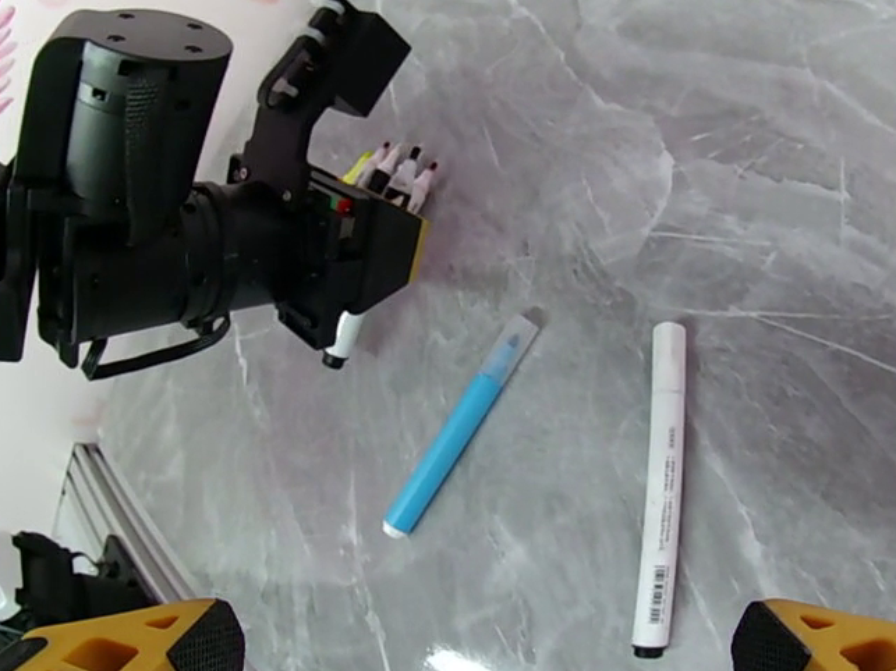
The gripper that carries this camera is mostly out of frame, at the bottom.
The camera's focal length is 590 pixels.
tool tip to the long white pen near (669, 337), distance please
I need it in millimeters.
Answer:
187
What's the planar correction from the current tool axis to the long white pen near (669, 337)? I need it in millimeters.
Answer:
right: 79 and down: 25
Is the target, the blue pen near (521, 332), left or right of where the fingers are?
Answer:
right
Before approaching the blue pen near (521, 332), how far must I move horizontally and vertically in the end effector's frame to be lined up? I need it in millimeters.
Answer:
right: 17 and down: 45
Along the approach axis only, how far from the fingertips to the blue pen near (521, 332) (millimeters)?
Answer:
214
